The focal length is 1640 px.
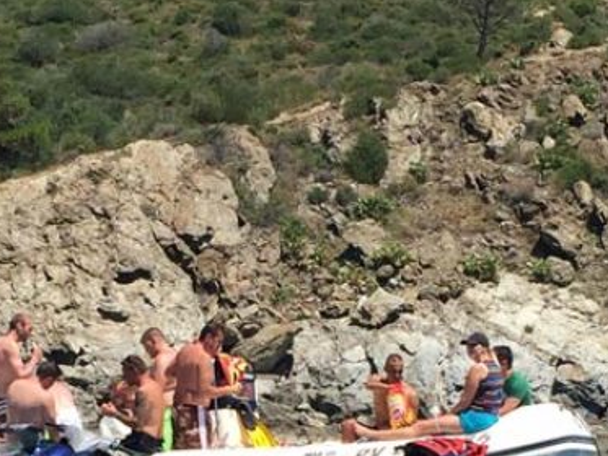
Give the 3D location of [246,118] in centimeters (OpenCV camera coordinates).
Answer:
(-185, -356, 5317)

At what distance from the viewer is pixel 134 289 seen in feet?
142

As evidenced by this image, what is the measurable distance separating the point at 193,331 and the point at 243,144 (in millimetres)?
9008

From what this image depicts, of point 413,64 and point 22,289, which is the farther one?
point 413,64

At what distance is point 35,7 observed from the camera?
7385cm

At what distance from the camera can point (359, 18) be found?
6931 cm

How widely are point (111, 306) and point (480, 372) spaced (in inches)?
1023

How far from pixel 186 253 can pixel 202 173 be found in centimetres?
309

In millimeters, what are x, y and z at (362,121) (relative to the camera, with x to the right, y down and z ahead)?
(1874, -3416, 52649)

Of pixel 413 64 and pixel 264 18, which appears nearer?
pixel 413 64

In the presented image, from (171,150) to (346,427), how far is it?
29.3 metres

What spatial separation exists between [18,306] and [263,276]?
22.6ft

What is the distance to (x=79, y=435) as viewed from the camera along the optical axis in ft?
51.6

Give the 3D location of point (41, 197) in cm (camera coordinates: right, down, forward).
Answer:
(-720, -83, 4491)

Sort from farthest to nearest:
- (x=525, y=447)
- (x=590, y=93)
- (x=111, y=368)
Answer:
1. (x=590, y=93)
2. (x=111, y=368)
3. (x=525, y=447)

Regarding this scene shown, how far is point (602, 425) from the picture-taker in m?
40.0

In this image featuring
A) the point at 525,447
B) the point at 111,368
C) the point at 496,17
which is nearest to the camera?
the point at 525,447

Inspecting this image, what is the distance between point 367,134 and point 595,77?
8232mm

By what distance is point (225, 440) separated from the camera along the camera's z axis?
1810 cm

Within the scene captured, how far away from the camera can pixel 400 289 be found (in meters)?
44.3

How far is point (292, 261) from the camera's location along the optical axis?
45538 millimetres

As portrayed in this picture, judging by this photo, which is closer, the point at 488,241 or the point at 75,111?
the point at 488,241

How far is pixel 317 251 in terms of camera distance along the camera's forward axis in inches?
1795
